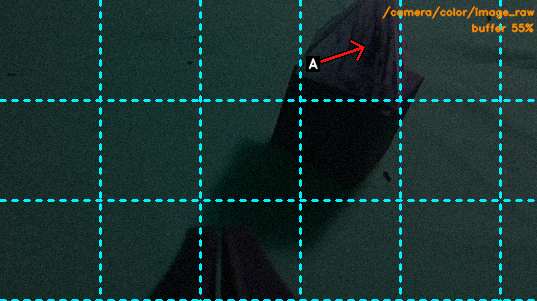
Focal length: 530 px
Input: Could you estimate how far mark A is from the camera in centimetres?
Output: 26.2 centimeters
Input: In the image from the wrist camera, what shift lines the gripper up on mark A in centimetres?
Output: 7.1 centimeters right, then 1.5 centimeters up
